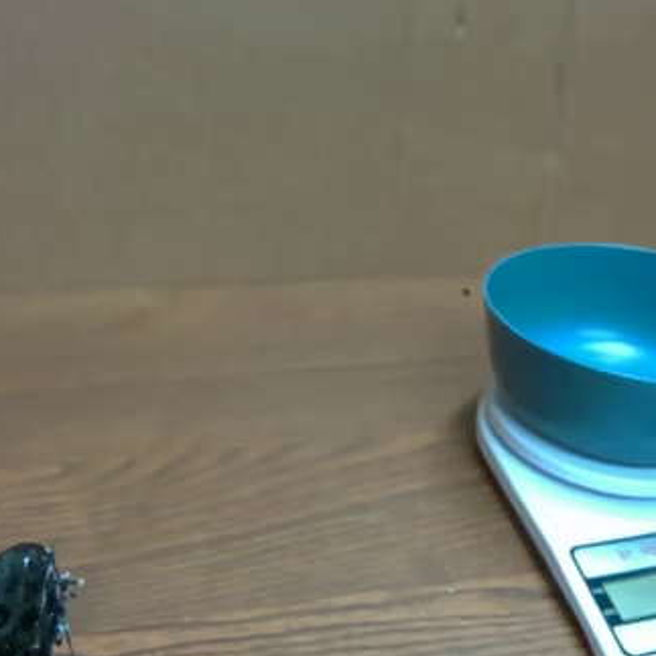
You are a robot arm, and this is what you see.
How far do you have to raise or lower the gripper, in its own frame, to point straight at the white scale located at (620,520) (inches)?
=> Down by 6 in
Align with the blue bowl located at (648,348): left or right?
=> Right
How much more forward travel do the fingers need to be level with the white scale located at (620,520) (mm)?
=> Approx. 183 mm
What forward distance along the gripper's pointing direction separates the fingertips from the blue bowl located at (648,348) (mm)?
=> Approx. 314 mm
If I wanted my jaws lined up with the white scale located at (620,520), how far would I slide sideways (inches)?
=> Right by 5 in
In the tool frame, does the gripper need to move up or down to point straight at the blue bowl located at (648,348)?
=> Down
